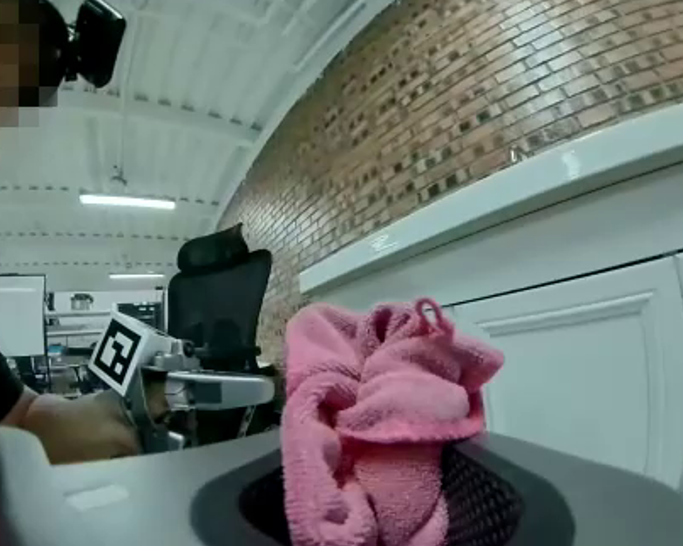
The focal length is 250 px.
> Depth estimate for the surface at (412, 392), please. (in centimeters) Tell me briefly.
Somewhere near 7.7 cm.
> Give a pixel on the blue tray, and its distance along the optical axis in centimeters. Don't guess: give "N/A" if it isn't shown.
N/A
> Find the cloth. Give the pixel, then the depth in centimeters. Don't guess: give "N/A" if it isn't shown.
(373, 443), 7.5 cm
